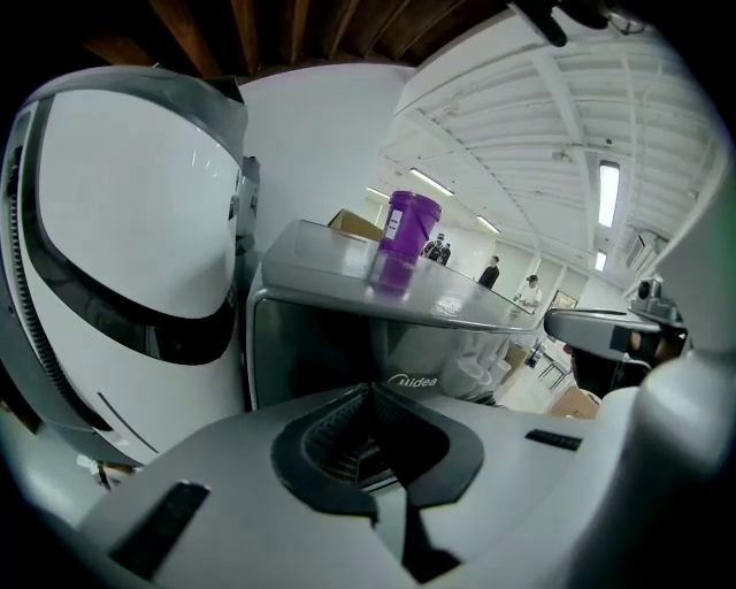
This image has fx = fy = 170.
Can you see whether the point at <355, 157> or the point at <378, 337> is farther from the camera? the point at <355, 157>
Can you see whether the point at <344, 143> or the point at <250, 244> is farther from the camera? the point at <344, 143>
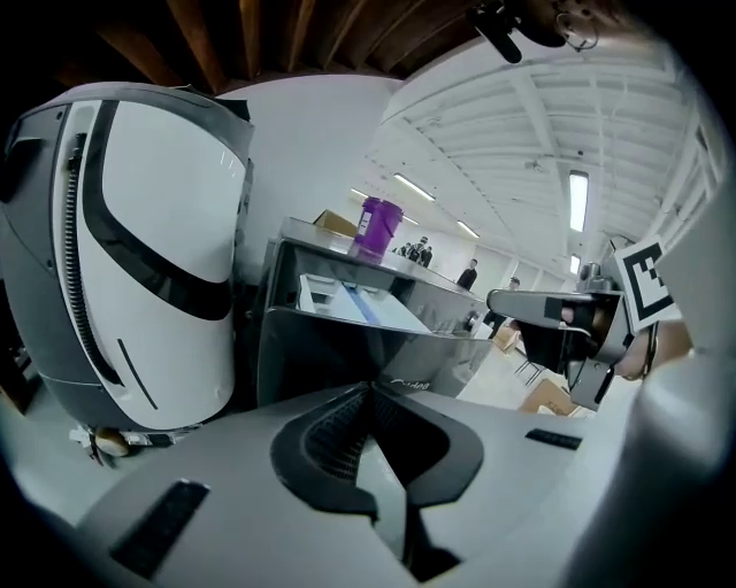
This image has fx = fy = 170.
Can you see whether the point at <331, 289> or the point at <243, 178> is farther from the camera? the point at <243, 178>
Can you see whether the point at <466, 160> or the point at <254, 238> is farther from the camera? the point at <466, 160>
